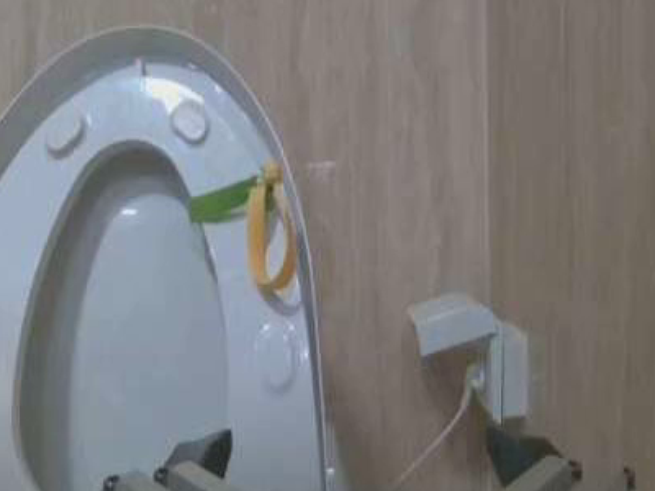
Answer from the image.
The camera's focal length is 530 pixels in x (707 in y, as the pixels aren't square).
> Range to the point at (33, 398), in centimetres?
52.9
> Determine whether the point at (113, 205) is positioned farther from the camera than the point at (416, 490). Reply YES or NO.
NO
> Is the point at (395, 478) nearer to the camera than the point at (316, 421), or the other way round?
point at (316, 421)
